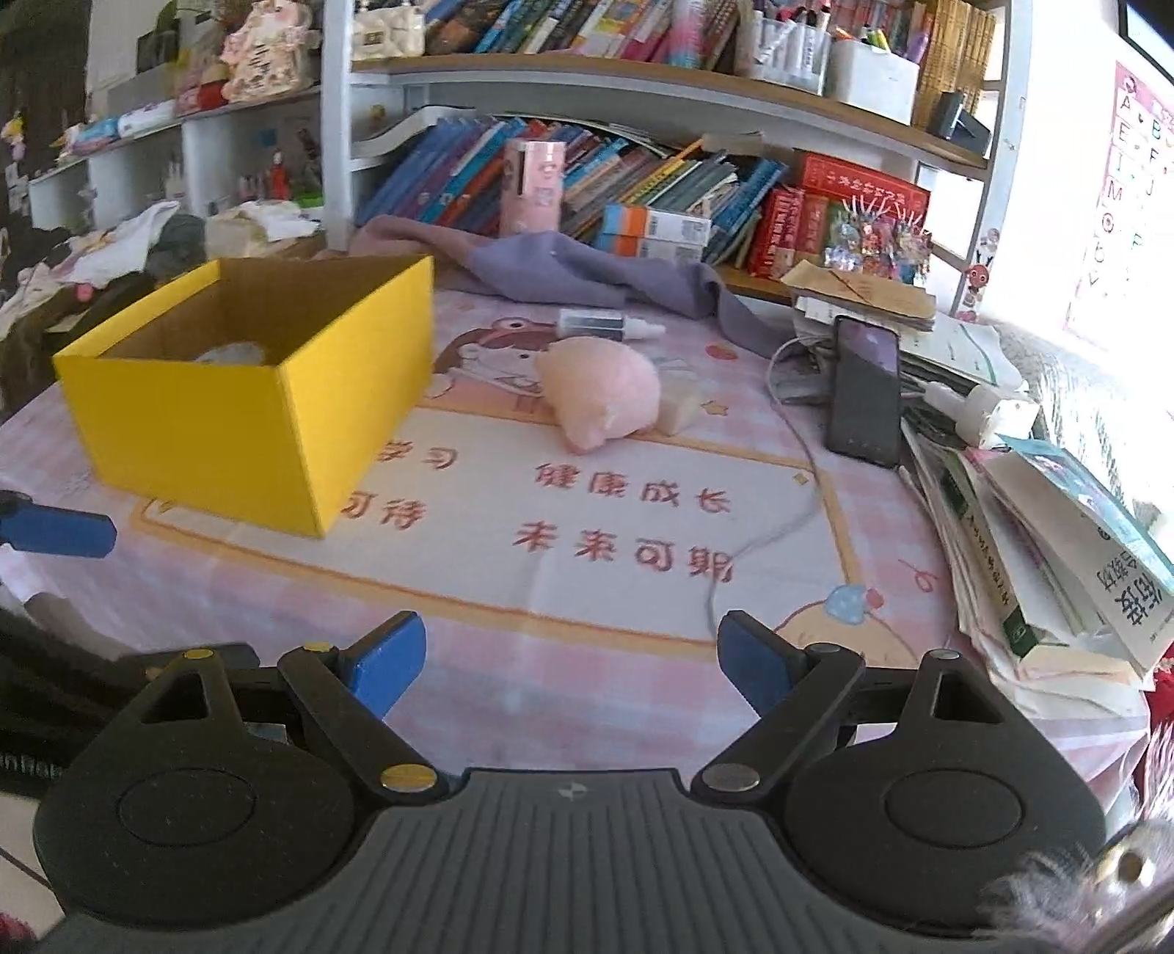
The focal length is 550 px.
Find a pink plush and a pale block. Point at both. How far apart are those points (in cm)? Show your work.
Pink plush: at (599, 392), depth ≈ 36.9 cm
Pale block: at (679, 406), depth ≈ 43.7 cm
Difference across the image ≈ 7.0 cm
Depth difference = 43.7 − 36.9 = 6.8 cm
Distance = √(difference across the image² + depth difference²) = √(7.0² + 6.8²) = 9.8 cm
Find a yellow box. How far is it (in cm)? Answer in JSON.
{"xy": [250, 411], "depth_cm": 25.5}
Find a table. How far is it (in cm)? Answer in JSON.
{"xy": [587, 660], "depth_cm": 26.6}
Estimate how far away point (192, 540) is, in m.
0.30
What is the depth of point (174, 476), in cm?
29.9
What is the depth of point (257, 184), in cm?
84.2
